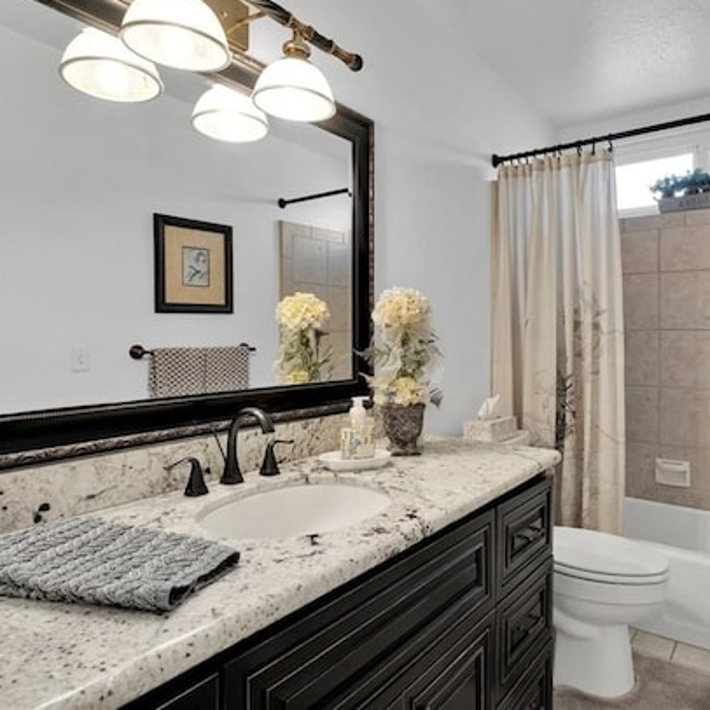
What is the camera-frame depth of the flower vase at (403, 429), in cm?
156.4
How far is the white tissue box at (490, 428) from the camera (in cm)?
212.5
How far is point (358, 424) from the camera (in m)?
1.432
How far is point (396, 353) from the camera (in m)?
1.591
